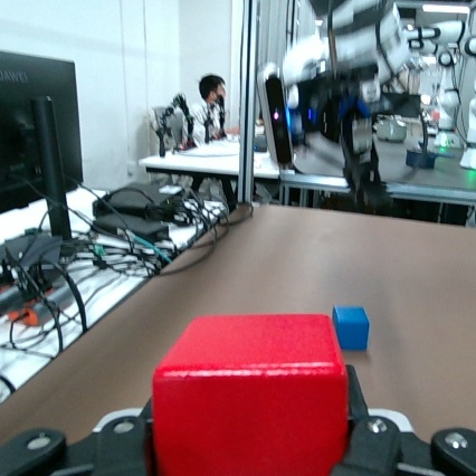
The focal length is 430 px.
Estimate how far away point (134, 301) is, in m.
0.779
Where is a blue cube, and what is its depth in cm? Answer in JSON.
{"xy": [350, 320], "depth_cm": 64.7}
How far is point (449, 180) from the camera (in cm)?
208.0
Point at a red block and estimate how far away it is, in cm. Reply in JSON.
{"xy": [251, 387], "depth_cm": 10.4}
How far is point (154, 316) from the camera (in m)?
0.730
